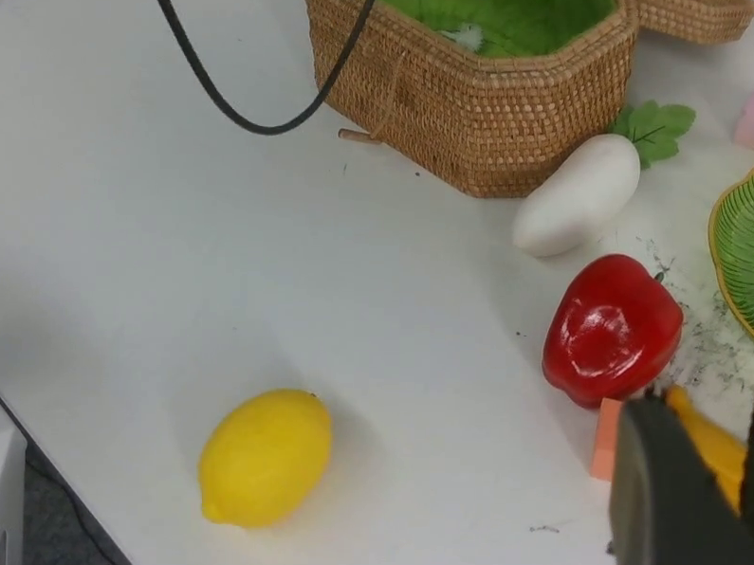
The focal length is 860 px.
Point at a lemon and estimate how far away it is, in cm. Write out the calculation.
Position in the image: (266, 456)
Edge pixels: (264, 392), (264, 526)
Apparent size = 526 - 392 = 134 px
Real size ~ 7.5 cm
Distance from the camera = focal length * real size / apparent size = 860 * 7.5 / 134 = 48.1 cm
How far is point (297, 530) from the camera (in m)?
0.512
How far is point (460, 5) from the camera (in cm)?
77.6
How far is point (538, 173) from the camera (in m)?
0.651
